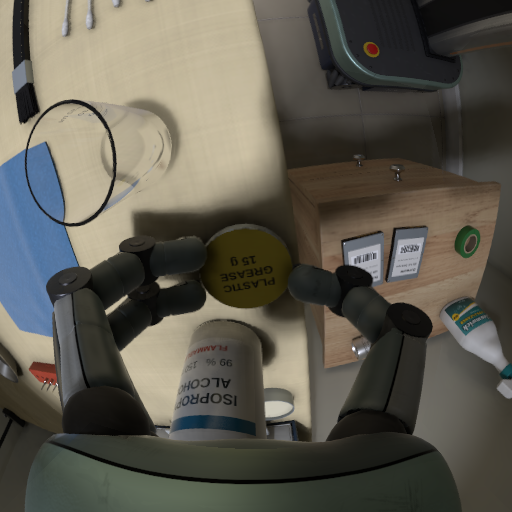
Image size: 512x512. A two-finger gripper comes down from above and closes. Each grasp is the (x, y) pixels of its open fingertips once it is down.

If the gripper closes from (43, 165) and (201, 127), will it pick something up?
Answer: Yes

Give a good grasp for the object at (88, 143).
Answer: [[104, 81], [121, 225]]

